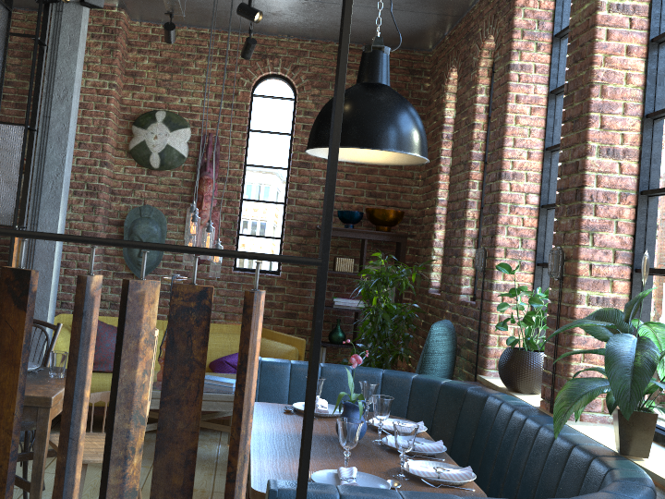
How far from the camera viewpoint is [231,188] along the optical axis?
7030mm

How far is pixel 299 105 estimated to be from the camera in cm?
709

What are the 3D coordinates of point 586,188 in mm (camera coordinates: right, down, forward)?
(1120, -276, 3687)

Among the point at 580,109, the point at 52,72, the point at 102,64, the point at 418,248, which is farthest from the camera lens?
the point at 418,248

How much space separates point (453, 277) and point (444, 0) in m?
1.97

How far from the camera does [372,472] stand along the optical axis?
304 centimetres

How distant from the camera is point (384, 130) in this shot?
127 inches

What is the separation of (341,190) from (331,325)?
118 cm

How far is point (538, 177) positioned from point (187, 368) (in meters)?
4.07

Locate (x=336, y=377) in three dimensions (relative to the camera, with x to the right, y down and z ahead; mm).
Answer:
(22, 702, 4555)

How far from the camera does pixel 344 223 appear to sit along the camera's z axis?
6.85 m

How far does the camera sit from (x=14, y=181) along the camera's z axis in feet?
16.9

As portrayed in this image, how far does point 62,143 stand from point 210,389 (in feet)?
6.36

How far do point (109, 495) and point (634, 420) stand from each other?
2.35 metres

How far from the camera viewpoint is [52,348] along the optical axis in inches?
176

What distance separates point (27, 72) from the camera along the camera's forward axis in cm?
685

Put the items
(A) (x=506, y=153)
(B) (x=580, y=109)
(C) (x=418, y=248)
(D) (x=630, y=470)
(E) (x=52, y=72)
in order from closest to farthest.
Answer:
(D) (x=630, y=470) < (B) (x=580, y=109) < (A) (x=506, y=153) < (E) (x=52, y=72) < (C) (x=418, y=248)

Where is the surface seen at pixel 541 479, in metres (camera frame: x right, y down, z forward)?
(0.81, 0.89, 3.31)

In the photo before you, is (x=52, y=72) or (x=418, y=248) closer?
(x=52, y=72)

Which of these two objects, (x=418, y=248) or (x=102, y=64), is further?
(x=418, y=248)

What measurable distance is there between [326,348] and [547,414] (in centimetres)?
352

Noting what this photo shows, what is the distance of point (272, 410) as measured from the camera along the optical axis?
3.98 meters

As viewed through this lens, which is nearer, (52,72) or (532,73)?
(532,73)
